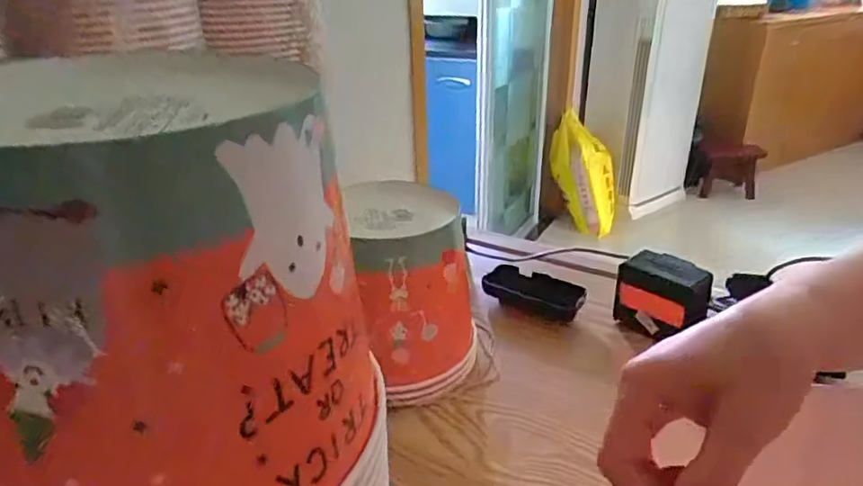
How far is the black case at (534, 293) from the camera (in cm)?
62.0
